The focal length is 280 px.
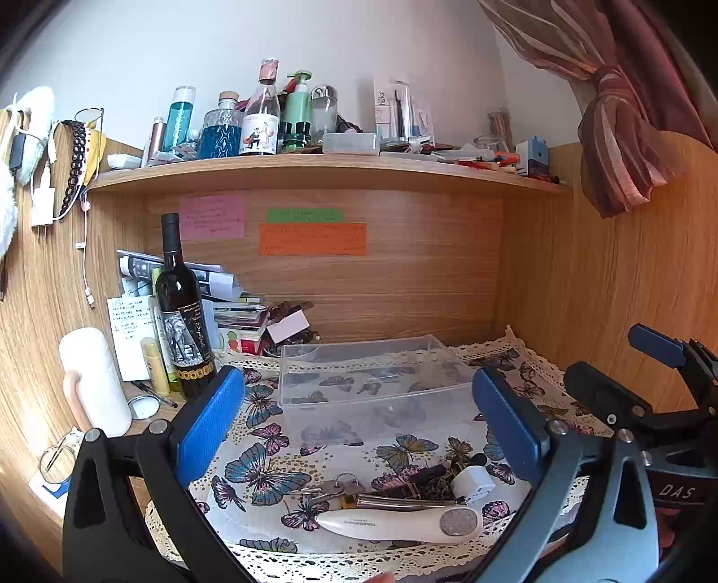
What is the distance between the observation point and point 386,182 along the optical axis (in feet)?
1.339

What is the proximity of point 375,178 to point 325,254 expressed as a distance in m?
0.200

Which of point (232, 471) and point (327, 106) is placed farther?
point (327, 106)

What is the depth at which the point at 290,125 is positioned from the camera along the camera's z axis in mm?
356

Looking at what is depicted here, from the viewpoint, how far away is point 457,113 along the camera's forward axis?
50.3cm

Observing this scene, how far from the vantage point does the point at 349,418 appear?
292mm

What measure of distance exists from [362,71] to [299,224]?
1.207 feet

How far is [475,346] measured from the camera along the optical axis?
0.530m

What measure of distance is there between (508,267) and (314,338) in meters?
0.436

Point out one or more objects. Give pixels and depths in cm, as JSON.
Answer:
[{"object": "butterfly cloth", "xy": [260, 476], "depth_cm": 24.0}]

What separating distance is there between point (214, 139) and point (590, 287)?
584 mm

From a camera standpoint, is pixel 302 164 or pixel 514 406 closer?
pixel 514 406

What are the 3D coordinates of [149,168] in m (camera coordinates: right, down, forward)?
(-0.261, -0.151, 0.245)

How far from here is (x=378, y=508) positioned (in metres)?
0.194

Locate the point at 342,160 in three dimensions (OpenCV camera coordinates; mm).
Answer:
(-19, -144, 284)

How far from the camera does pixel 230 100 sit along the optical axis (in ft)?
0.938

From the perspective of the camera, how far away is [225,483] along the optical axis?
0.217 m

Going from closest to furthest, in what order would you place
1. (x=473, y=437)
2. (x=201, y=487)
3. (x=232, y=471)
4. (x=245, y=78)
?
(x=201, y=487)
(x=232, y=471)
(x=473, y=437)
(x=245, y=78)
